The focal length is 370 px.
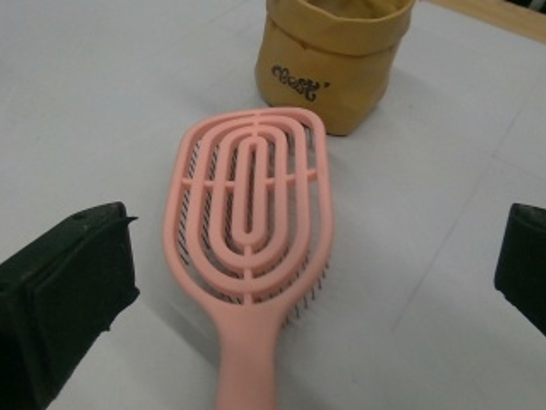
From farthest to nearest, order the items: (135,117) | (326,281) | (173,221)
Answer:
(135,117) > (326,281) > (173,221)

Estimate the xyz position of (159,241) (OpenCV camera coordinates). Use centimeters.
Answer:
(-5.8, 1.9, 19.0)

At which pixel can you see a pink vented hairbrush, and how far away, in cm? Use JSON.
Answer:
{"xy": [249, 205], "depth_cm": 17.0}

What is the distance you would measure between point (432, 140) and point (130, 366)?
0.688 feet

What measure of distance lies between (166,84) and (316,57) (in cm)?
11.9

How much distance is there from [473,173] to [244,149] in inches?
5.48

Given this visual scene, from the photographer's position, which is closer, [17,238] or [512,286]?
[512,286]

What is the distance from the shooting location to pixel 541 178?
217 millimetres

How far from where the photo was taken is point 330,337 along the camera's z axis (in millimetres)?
164

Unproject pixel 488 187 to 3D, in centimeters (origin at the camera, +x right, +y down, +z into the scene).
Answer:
(12.6, -1.0, 21.3)

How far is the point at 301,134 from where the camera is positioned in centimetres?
18.1

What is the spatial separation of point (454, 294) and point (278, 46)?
15.9cm

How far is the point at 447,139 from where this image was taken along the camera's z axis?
235 millimetres

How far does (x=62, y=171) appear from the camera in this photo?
0.709 ft

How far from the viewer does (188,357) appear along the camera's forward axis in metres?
0.16

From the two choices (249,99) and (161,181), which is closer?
(161,181)

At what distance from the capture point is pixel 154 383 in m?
0.15

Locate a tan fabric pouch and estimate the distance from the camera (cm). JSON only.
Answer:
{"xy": [331, 58], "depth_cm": 19.2}

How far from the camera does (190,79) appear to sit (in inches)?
10.47
